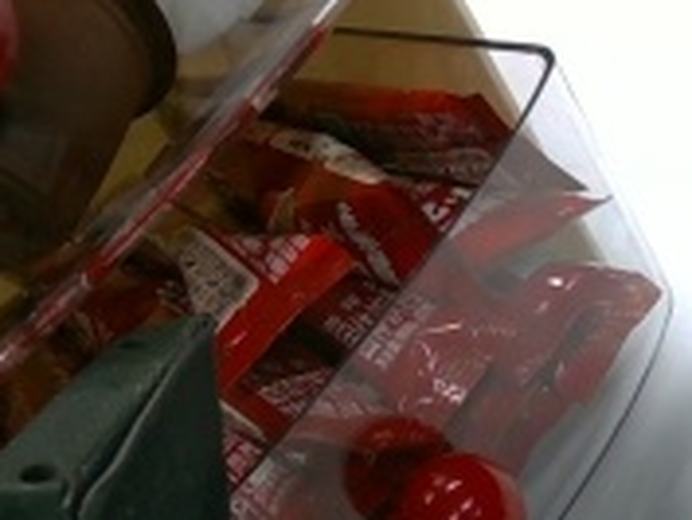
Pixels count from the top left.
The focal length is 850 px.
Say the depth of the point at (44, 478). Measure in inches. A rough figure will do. 3 inches
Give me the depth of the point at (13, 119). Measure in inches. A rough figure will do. 4 inches
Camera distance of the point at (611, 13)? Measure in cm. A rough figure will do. 27 centimeters
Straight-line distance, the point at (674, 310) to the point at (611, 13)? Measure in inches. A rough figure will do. 5 inches
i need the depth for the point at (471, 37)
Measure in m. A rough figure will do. 0.14 meters
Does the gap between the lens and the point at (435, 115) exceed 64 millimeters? Yes
